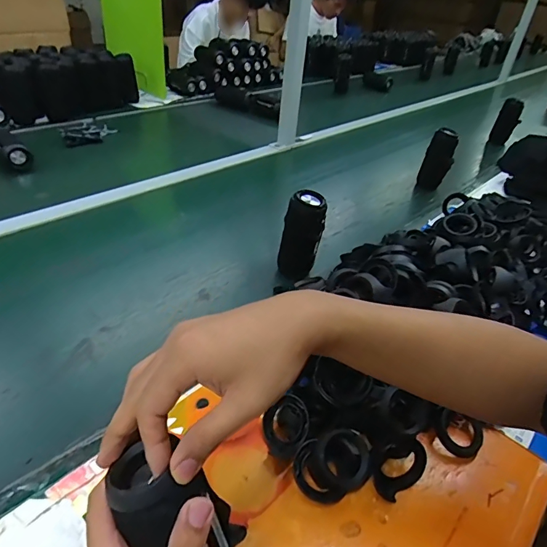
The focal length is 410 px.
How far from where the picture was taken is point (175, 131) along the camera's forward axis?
1562 millimetres

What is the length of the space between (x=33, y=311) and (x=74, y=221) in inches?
10.08

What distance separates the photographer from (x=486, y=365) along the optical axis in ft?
1.135

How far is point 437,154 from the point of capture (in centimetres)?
106.1

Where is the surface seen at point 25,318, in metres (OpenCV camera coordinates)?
(-0.400, 0.072, 0.667)

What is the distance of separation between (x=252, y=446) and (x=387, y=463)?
15.3cm

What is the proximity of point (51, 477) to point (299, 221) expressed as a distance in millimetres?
476

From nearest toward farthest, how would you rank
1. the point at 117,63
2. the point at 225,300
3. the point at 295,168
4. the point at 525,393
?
1. the point at 525,393
2. the point at 225,300
3. the point at 295,168
4. the point at 117,63

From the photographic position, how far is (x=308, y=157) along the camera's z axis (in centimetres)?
131.4

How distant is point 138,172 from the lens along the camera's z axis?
1.603 meters

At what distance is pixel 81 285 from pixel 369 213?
684 millimetres

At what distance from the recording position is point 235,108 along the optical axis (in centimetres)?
164.1

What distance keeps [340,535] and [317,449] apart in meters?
0.080

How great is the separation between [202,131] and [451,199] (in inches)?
37.43

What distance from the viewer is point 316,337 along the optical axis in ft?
0.975

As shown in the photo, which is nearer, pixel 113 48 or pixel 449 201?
pixel 449 201

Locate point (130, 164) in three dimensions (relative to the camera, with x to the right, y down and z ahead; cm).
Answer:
(-54.7, -41.7, 157.8)

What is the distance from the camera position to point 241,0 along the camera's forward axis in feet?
6.896

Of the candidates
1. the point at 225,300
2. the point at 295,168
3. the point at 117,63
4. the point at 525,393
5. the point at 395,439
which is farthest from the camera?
the point at 117,63

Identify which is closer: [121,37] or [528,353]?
[528,353]

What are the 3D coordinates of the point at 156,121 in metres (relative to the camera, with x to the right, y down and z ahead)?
(-0.429, -0.559, 1.521)

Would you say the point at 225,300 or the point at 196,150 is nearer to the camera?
the point at 225,300

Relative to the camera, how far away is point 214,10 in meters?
2.170
